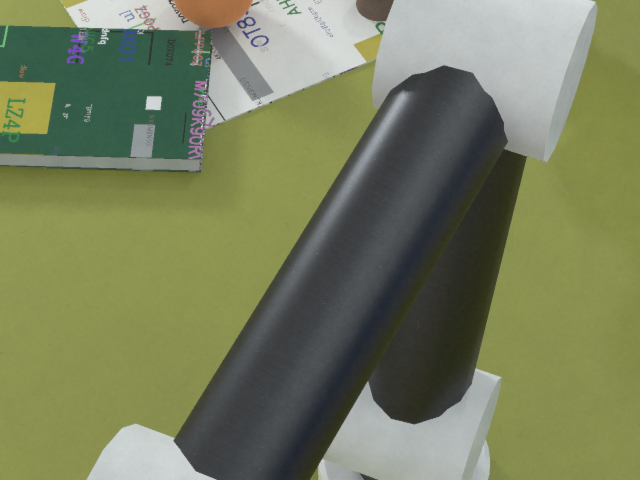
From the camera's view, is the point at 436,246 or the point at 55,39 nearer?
the point at 436,246

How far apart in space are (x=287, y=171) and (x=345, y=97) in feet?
0.334

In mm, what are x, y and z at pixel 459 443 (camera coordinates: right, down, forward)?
(96, 140, 1082)

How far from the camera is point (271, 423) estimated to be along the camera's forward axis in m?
0.831

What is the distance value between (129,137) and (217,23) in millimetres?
152

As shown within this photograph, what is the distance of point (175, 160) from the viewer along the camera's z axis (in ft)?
4.512

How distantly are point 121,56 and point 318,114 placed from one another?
0.189 meters

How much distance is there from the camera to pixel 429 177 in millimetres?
879

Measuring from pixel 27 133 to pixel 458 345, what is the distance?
1.685 feet

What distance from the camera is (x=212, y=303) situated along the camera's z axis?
1.307 meters

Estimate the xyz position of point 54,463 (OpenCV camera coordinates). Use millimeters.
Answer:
(-206, 173, 1218)

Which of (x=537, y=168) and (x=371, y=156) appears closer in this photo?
(x=371, y=156)

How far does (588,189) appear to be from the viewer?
54.45 inches

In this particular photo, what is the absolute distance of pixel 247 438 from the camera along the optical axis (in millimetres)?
827

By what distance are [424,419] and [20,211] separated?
45.5cm

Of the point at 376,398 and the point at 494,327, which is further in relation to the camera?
the point at 494,327

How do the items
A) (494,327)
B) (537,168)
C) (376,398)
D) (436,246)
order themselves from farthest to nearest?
(537,168) → (494,327) → (376,398) → (436,246)

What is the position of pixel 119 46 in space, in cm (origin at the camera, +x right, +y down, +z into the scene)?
(-18.5, -17.8, 144.8)

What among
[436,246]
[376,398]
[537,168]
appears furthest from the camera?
[537,168]

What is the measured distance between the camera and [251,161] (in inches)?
55.00

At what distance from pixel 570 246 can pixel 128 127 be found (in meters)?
0.400

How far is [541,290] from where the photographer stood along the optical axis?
1.319 metres

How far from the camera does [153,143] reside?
54.34 inches
